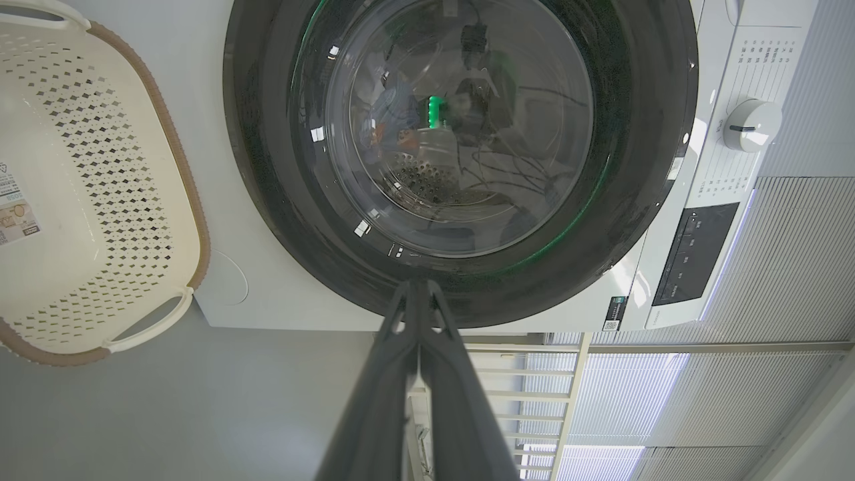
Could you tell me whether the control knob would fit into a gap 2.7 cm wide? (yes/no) no
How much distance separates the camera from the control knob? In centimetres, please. 28.6
